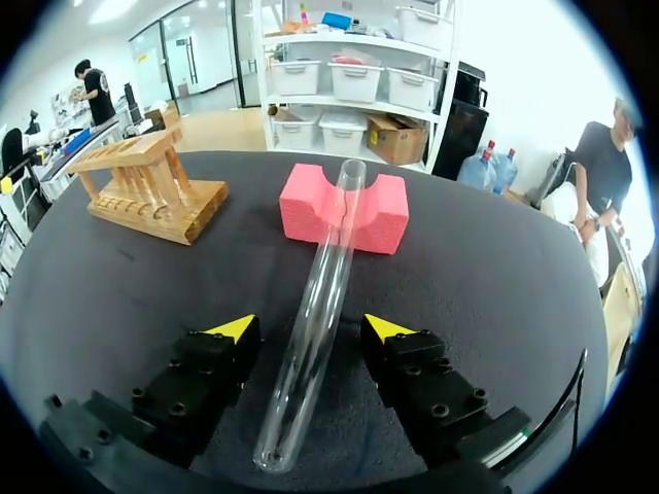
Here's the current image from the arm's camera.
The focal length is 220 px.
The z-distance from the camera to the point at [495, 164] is 1066 millimetres.
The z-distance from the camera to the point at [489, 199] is 203 millimetres.
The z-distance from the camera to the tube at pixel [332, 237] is 137 millimetres.
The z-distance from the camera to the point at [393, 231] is 132 millimetres.
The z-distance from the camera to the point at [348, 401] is 88 millimetres.
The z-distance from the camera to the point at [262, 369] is 98 millimetres.
